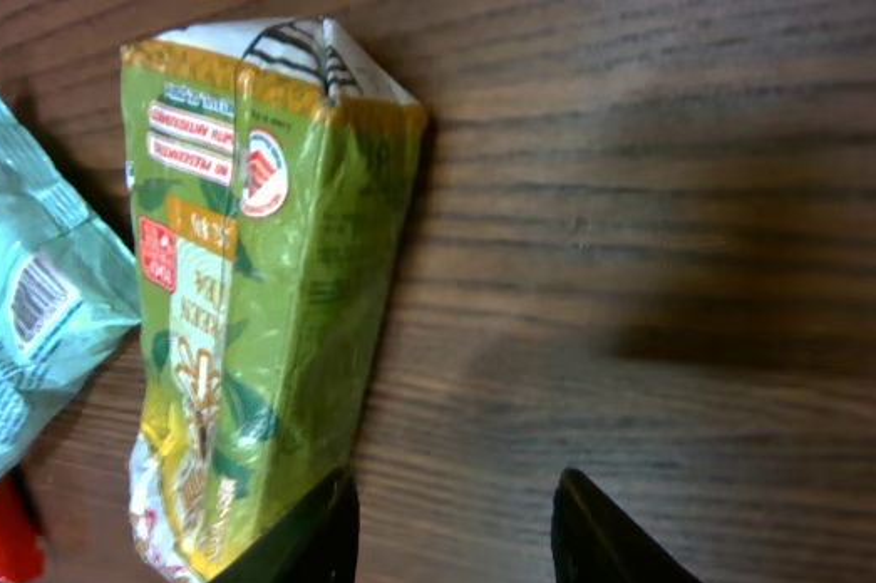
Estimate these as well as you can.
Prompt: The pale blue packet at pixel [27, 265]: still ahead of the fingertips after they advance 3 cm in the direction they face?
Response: yes

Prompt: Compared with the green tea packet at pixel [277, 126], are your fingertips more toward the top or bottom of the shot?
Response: bottom

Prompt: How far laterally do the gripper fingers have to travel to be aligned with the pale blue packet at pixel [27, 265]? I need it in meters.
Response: 0.116 m left

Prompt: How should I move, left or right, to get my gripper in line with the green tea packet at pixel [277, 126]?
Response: left

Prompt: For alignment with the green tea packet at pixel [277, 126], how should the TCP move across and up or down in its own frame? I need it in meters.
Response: 0.029 m left, then 0.060 m up

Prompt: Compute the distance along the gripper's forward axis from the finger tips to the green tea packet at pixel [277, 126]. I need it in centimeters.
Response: around 2.2 cm

